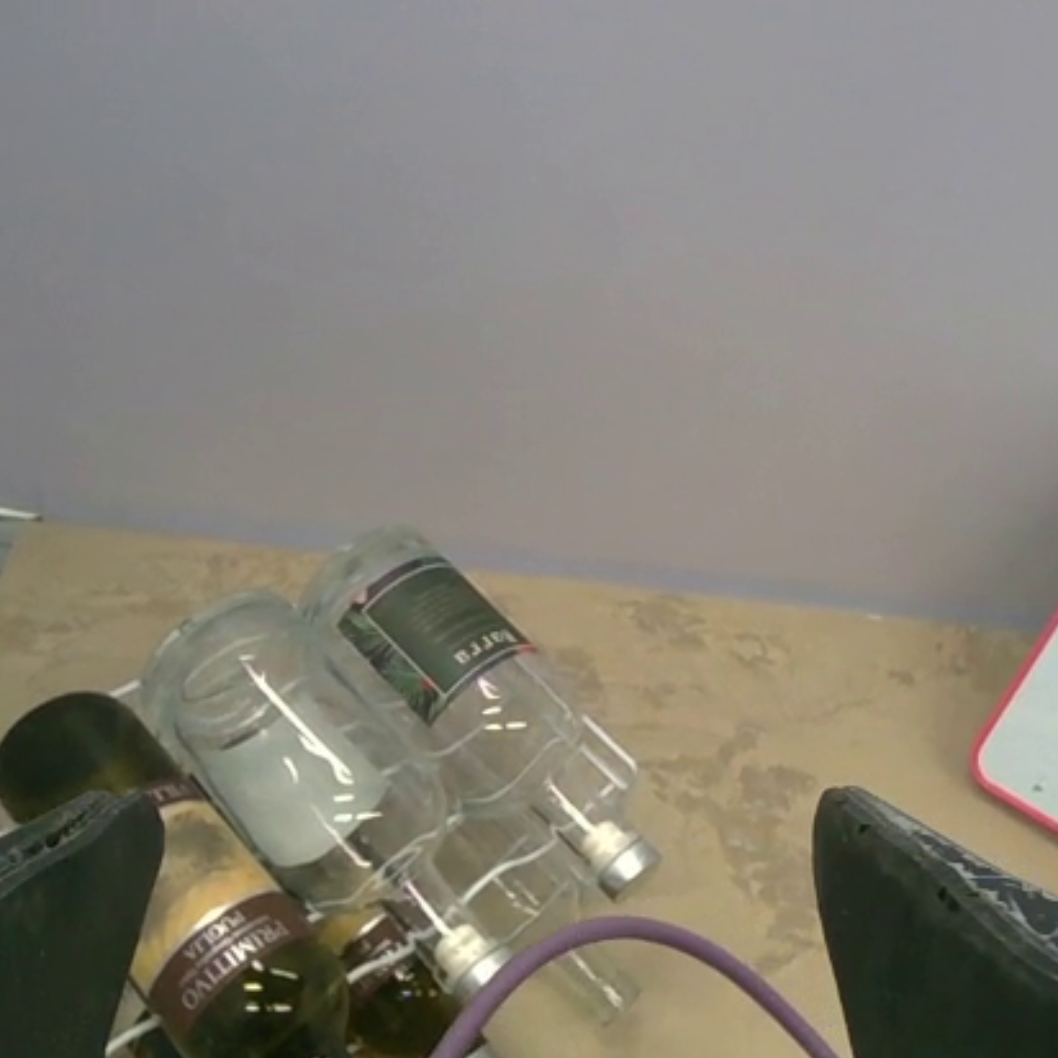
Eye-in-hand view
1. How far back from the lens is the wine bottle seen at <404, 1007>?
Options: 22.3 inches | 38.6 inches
22.3 inches
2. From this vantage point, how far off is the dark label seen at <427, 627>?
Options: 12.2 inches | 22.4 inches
22.4 inches
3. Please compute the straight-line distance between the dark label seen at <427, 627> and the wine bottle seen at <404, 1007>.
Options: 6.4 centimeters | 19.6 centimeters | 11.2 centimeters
19.6 centimeters
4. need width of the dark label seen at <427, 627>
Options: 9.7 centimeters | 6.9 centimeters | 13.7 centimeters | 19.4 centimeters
6.9 centimeters
